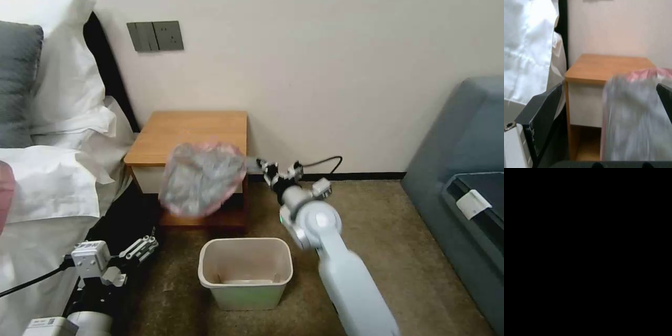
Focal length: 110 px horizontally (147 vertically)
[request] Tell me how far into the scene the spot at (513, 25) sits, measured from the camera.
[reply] About 15.1 centimetres.
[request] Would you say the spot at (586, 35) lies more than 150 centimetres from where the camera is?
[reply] No.
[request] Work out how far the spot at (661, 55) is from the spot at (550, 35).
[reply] About 70.4 centimetres.
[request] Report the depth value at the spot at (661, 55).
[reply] About 64.7 centimetres.
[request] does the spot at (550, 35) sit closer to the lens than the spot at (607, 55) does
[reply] Yes.
